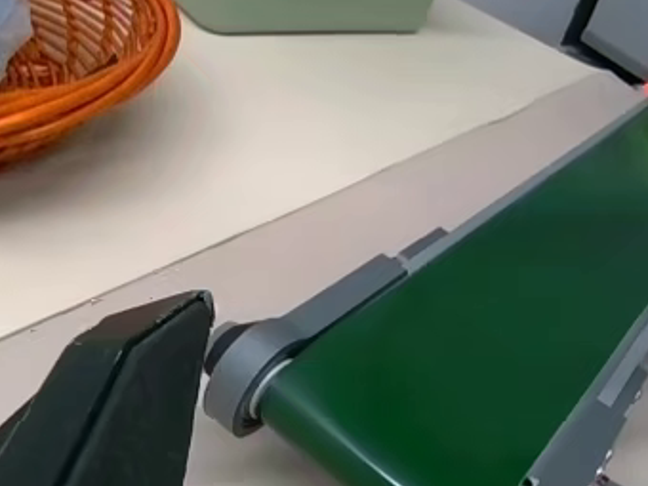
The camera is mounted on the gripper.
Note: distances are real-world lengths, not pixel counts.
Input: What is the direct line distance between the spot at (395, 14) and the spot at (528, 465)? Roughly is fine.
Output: ~22 in.
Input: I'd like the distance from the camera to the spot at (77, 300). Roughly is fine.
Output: ~13 in.
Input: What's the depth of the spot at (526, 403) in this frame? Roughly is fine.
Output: ~9 in.
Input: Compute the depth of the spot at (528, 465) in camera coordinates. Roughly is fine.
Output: ~8 in.
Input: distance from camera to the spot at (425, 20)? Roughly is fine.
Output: ~29 in.
